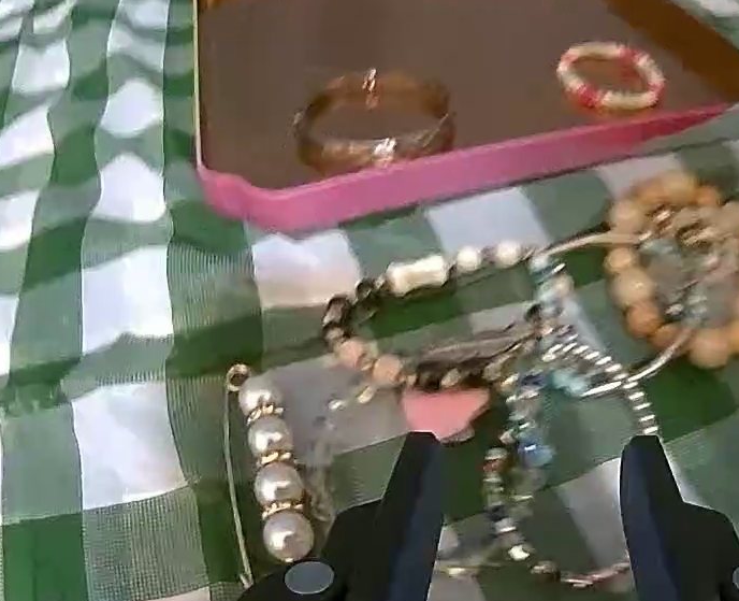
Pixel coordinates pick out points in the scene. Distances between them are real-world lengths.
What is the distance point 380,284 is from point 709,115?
0.147m

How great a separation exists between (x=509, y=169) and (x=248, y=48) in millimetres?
167

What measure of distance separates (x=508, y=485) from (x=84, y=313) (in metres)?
0.136

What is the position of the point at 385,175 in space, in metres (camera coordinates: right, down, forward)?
(0.004, -0.039, 0.209)

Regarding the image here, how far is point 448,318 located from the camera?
18.7 centimetres

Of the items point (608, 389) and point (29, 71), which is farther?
point (29, 71)

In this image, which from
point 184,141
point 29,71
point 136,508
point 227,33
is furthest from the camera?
point 227,33

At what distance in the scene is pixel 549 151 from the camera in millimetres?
217

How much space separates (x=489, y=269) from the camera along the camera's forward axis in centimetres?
19.7

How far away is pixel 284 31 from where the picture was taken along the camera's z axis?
12.79 inches

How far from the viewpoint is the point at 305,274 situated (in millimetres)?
198

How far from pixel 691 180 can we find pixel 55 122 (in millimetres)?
262

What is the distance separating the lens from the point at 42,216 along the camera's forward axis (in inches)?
8.98

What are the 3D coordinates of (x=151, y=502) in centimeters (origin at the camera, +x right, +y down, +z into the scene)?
(-5.6, 4.9, 15.4)

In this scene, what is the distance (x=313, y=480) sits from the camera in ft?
0.512

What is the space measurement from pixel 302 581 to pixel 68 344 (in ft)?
0.459

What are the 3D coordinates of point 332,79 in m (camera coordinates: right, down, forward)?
(-0.020, -0.098, 0.287)

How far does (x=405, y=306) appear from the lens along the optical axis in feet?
0.625

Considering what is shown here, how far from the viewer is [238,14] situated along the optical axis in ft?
1.133

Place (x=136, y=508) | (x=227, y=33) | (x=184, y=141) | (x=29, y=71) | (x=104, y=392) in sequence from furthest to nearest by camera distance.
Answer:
(x=227, y=33) > (x=29, y=71) > (x=184, y=141) > (x=104, y=392) > (x=136, y=508)

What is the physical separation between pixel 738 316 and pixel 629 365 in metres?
0.038

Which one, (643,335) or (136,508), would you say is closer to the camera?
(136,508)

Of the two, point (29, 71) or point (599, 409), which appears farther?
point (29, 71)
